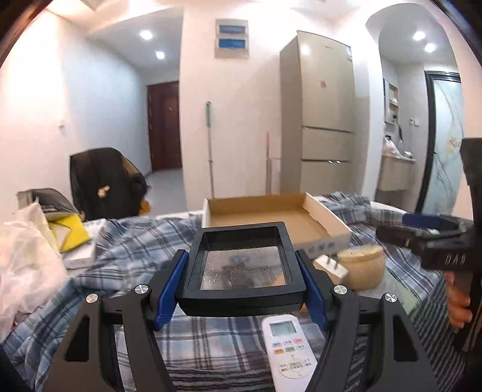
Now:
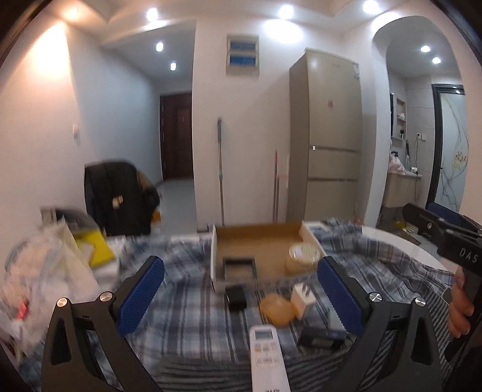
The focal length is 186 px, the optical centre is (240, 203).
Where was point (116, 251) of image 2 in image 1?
[92, 234]
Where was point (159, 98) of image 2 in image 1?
[146, 88]
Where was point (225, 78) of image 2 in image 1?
[214, 62]
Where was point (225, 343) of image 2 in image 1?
[229, 345]
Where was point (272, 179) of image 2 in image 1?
[264, 163]
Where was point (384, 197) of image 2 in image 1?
[379, 180]
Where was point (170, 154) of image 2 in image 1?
[158, 145]
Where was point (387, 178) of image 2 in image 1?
[382, 161]
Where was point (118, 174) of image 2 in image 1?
[103, 162]
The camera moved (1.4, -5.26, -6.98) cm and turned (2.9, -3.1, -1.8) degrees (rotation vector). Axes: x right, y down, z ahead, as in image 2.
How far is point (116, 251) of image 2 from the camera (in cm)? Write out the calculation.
Match in image 1: (92, 234)
Lens distortion: too large to triangulate
Depth ≈ 38.3 cm
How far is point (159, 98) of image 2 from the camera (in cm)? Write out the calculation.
Match in image 1: (146, 88)
Lens distortion: too large to triangulate
Depth ≈ 361.5 cm
